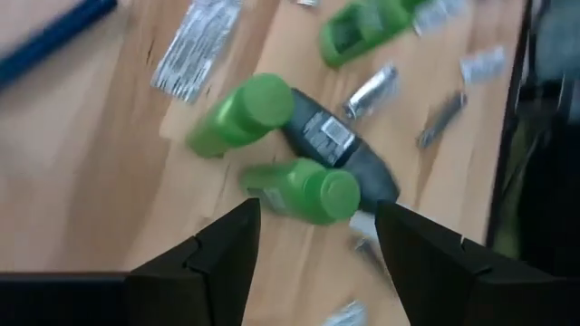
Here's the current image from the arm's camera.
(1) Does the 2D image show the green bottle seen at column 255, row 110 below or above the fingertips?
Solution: Above.
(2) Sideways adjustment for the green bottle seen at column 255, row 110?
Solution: Left: 1.0 in.
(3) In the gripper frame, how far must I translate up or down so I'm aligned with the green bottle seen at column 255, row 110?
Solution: Up: 1.5 in.
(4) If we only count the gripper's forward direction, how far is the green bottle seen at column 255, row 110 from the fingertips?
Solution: 0.6 in.
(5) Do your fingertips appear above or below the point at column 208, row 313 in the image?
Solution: Above.
